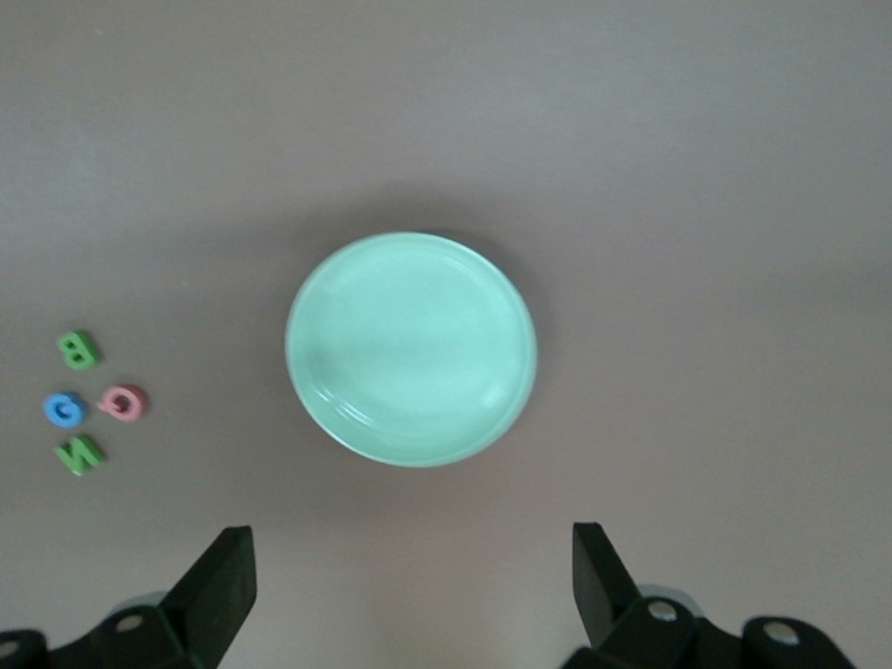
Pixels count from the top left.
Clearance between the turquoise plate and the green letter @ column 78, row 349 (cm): 17.5 cm
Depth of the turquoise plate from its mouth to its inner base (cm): 2.2 cm
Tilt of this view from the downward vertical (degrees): 17°
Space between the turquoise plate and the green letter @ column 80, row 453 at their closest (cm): 21.1 cm
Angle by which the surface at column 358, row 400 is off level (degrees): 10°
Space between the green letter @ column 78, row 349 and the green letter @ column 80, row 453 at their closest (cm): 6.8 cm
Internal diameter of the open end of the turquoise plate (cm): 19.0 cm
